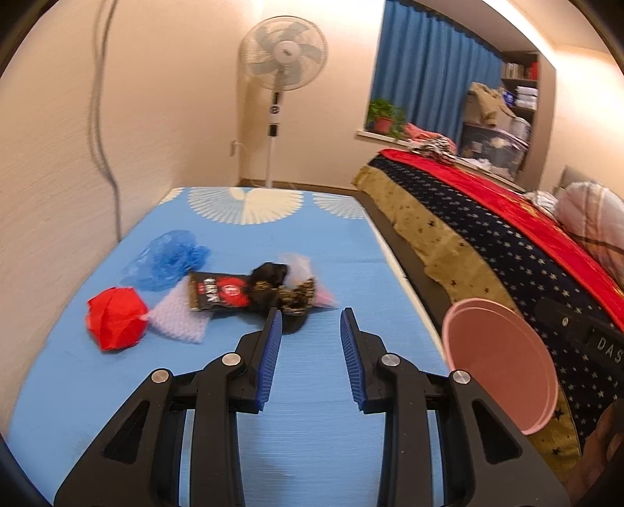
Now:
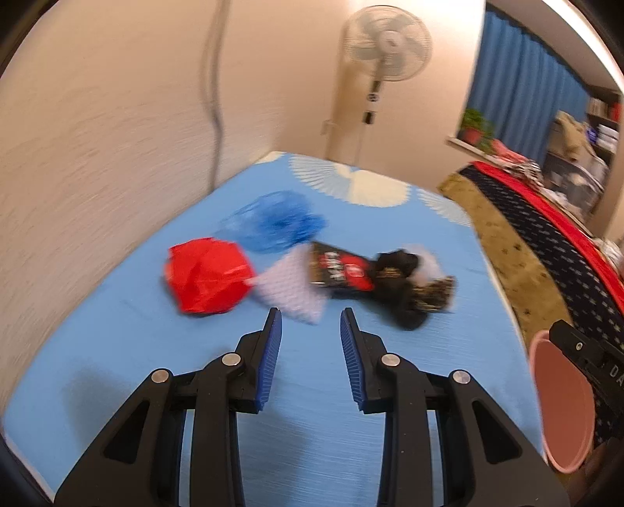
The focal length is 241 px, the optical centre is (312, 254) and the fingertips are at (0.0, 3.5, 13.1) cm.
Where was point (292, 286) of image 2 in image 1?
[179, 314]
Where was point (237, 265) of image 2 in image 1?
[133, 306]
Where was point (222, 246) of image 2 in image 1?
[122, 292]
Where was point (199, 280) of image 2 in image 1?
[109, 323]
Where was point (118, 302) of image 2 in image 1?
[62, 352]
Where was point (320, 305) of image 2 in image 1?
[202, 326]
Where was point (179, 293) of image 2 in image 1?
[97, 337]
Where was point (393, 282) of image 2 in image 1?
[259, 295]
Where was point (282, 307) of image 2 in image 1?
[173, 332]
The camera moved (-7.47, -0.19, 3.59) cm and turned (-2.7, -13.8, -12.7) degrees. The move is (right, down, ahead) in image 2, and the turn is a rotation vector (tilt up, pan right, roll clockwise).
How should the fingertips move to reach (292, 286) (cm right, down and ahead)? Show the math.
Same point in image 1: (179, 314)
Lens distortion: too large to triangulate
Depth by eye ≈ 20.8 cm
Right of the camera = (x - centre x) · depth / focal length = (292 - 312) · 20.8 / 241 = -1.7 cm
Down from the camera = (y - centre y) · depth / focal length = (286 - 254) · 20.8 / 241 = 2.8 cm
From the fingertips = (right, down, depth) - fingertips = (-1.7, 2.8, 20.8) - (0.0, 3.5, 13.1) = (-1.7, -0.7, 7.7) cm
Between the fingers? no
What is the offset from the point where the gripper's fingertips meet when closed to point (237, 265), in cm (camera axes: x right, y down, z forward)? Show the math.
Same point in image 1: (133, 306)
Lens distortion: too large to triangulate
Depth by eye ≈ 20.0 cm
Right of the camera ≈ -6.4 cm
Down from the camera ≈ 0.9 cm
From the fingertips = (right, down, depth) - fingertips = (-6.4, 0.9, 20.0) - (0.0, 3.5, 13.1) = (-6.4, -2.6, 6.9) cm
Between the fingers? no
